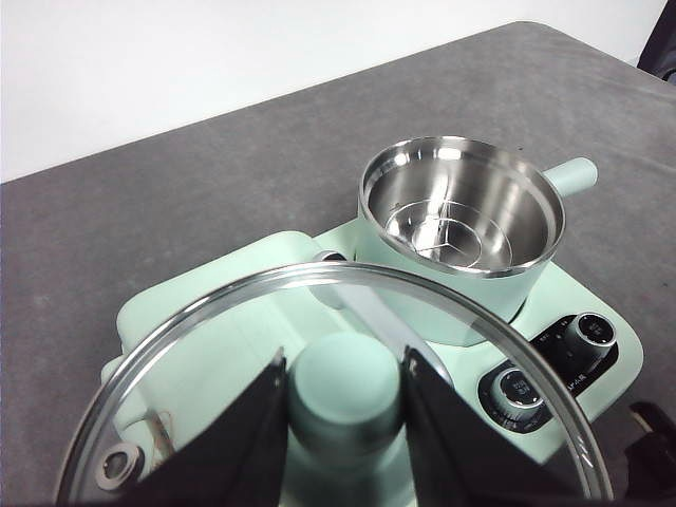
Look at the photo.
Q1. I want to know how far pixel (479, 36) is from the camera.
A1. 0.894 m

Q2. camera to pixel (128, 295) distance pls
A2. 0.465 m

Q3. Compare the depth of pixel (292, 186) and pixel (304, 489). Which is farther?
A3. pixel (292, 186)

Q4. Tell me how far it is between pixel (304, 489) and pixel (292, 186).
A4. 0.488 m

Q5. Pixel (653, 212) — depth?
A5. 0.589 m

